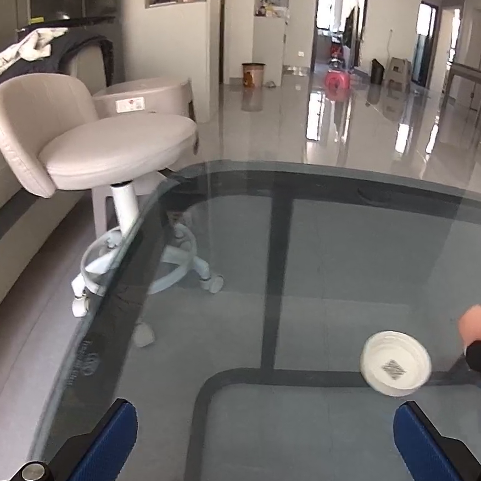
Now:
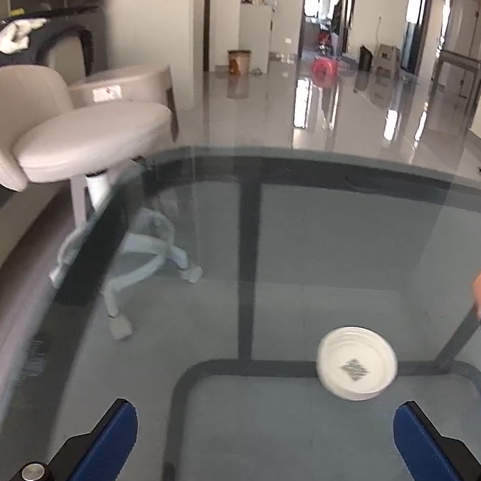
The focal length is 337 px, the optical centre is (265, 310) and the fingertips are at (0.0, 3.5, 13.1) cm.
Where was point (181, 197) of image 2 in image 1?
[201, 210]
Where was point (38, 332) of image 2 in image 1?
[87, 333]
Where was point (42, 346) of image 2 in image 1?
[90, 347]
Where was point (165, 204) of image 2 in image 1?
[185, 216]
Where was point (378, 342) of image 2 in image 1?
[413, 345]
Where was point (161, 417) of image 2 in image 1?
[183, 424]
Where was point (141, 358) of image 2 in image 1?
[162, 366]
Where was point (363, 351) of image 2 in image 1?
[400, 352]
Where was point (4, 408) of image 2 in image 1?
[54, 406]
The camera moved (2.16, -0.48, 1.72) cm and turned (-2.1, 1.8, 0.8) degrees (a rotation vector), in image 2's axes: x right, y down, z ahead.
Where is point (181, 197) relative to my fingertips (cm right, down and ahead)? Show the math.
Match in image 1: (201, 210)
Lens distortion: too large to triangulate
Depth ≈ 29.9 cm
Right of the camera ≈ -8.0 cm
Down from the camera ≈ -10.6 cm
From the fingertips = (right, down, depth) - fingertips = (-8.0, -10.6, 29.9) - (0.0, 3.5, 13.1) = (-8.0, -14.1, 16.8) cm
Between the fingers? no
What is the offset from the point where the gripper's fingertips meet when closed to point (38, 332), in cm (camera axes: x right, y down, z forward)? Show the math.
Match in image 1: (87, 333)
Lens distortion: too large to triangulate
Depth ≈ 17.7 cm
Right of the camera ≈ -14.3 cm
Down from the camera ≈ 1.4 cm
From the fingertips = (right, down, depth) - fingertips = (-14.3, 1.4, 17.7) - (0.0, 3.5, 13.1) = (-14.3, -2.1, 4.6) cm
Between the fingers? no
